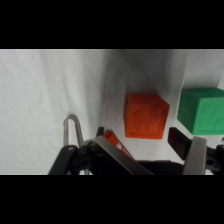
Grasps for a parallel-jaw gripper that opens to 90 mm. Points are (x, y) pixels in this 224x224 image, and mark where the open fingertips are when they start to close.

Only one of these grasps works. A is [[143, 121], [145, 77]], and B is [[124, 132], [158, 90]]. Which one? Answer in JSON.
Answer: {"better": "B", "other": "finger_hits_object"}

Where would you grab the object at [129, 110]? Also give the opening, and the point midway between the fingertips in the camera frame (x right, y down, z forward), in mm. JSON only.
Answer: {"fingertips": [[115, 112], [170, 114]], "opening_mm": 89, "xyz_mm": [50, 0, 199]}

